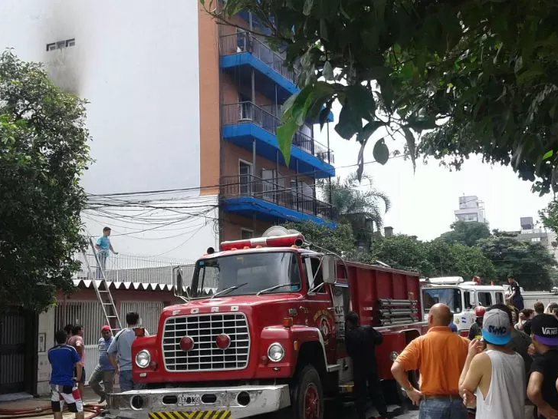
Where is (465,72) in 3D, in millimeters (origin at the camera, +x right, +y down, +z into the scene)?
(1407, -1031, 5134)

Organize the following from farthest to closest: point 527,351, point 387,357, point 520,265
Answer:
1. point 520,265
2. point 387,357
3. point 527,351

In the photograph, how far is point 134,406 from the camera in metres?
8.80

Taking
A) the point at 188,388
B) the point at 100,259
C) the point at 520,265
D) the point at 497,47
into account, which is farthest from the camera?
the point at 520,265

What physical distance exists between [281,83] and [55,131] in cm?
1724

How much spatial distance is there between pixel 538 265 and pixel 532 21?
205 feet

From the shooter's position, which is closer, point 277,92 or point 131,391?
point 131,391

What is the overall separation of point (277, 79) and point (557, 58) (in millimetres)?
24648

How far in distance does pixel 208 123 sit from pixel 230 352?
18244 millimetres

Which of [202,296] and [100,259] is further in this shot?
[100,259]

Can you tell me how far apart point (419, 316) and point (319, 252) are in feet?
16.1

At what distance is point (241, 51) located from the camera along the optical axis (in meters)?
27.2

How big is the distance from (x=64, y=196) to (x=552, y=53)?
31.9 feet

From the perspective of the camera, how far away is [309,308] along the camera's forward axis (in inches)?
386

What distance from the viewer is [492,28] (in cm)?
412

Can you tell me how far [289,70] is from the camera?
13.2 ft

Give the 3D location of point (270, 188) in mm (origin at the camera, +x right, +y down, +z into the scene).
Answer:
(-341, -892, 28894)

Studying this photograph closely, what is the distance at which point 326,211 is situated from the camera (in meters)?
33.0

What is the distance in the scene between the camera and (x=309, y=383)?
9.11m

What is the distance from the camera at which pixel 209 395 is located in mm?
8429

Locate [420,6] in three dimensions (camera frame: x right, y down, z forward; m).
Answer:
(0.77, -1.11, 3.72)

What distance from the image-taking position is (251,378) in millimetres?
8784

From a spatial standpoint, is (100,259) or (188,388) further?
(100,259)
